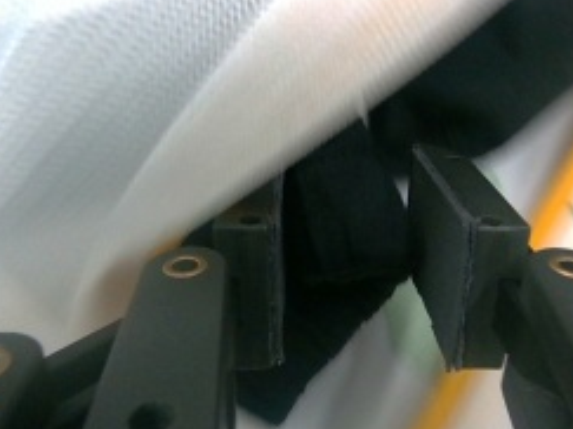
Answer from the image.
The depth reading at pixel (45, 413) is 6.2 centimetres.
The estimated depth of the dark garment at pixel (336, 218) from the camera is 10.5 centimetres.
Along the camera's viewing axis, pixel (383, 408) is 11.6 centimetres out.
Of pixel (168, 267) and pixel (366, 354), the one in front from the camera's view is pixel (168, 267).
